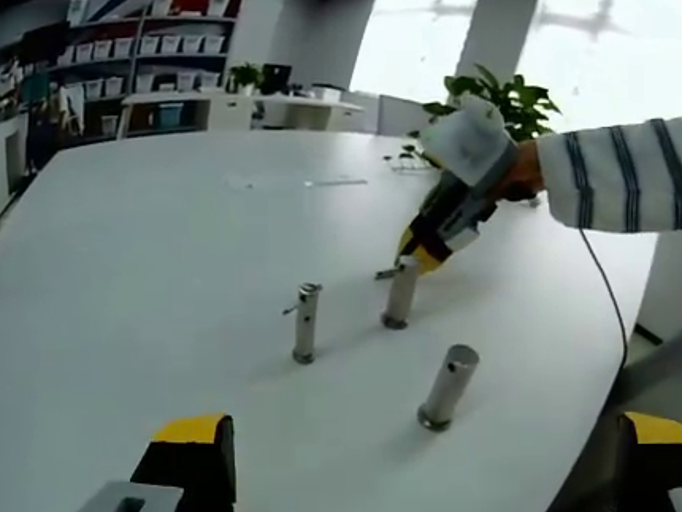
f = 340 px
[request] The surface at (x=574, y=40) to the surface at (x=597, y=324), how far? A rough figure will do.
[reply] ~9 feet
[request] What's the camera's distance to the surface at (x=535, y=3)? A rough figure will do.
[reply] ~6 feet
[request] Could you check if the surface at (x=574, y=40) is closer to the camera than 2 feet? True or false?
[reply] False
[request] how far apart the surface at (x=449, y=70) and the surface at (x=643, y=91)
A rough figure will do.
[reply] ~6 feet
